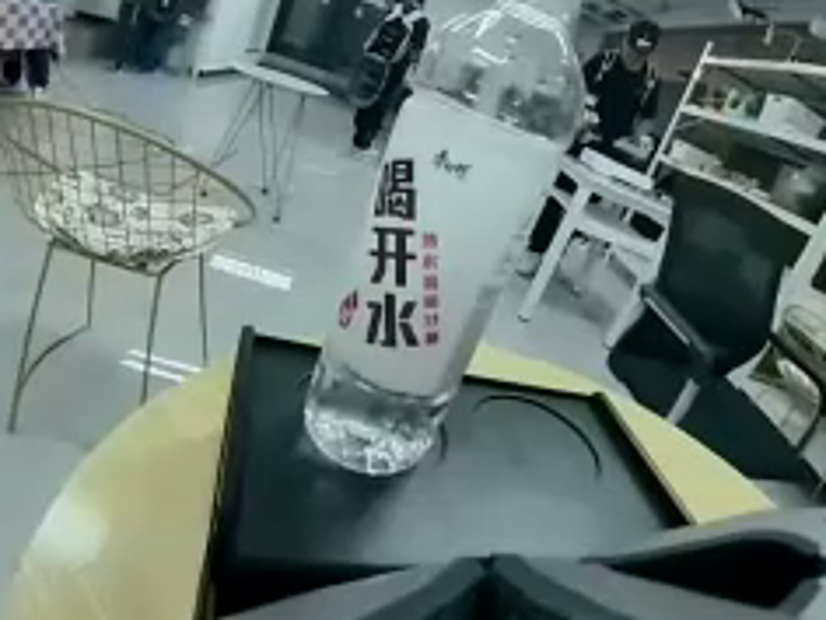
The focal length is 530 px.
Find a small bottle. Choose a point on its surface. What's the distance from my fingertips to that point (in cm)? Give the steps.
Where the fingertips would meet: at (506, 542), depth ≈ 11.0 cm
Small bottle: at (488, 120), depth ≈ 16.7 cm
Forward = object depth - fingertip depth = 16.7 - 11.0 = 5.7 cm
Right of the fingertips ≈ -0.2 cm
Down from the fingertips ≈ -11.2 cm
Total distance = √(forward² + right² + down²) = √(5.7² + (-0.2)² + (-11.2)²) = 12.6 cm
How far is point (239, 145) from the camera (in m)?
3.388
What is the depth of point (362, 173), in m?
3.897
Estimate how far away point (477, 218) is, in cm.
17.5
